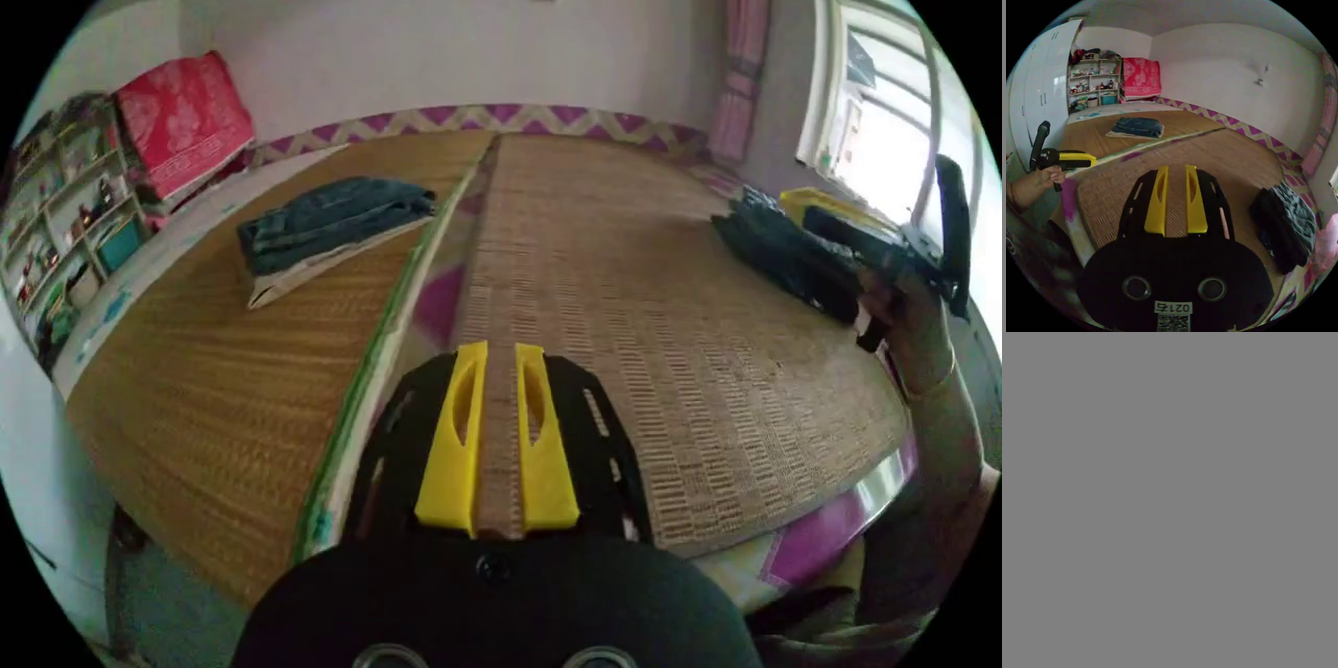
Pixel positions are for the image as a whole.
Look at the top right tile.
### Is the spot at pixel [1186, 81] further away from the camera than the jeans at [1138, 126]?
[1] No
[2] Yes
2

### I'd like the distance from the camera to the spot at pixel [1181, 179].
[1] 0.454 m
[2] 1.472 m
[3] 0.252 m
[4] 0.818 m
1

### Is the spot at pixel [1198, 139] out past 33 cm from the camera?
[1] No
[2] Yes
2

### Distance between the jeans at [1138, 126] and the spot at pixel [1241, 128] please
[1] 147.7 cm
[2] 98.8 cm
1

